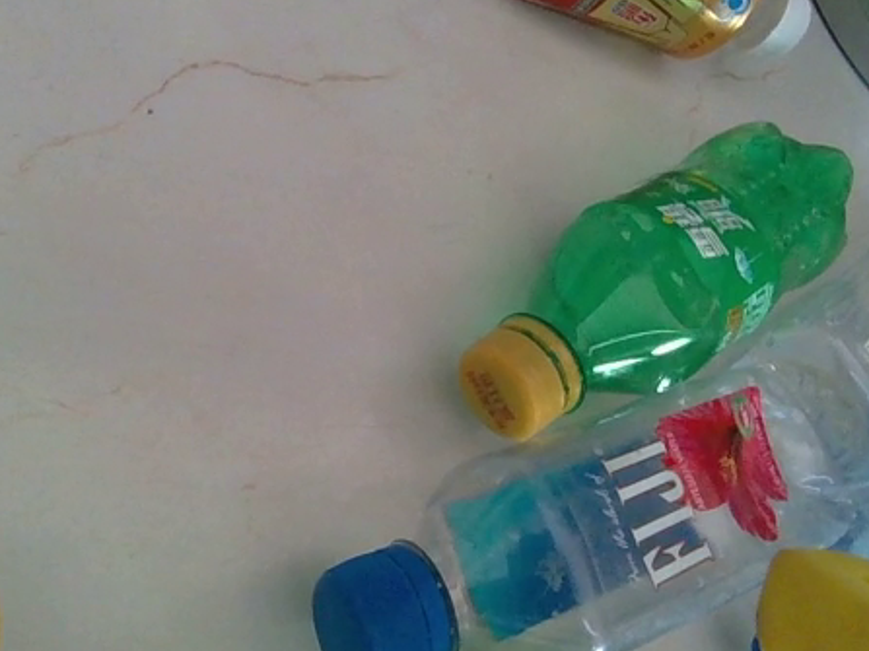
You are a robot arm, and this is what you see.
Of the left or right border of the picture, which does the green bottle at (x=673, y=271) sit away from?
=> left
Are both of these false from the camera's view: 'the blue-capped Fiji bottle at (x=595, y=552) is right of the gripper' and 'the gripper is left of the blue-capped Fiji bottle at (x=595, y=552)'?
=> no
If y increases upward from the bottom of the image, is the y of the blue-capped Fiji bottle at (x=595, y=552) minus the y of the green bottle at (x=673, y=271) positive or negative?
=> negative
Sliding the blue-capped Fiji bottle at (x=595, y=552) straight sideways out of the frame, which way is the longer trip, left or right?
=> left
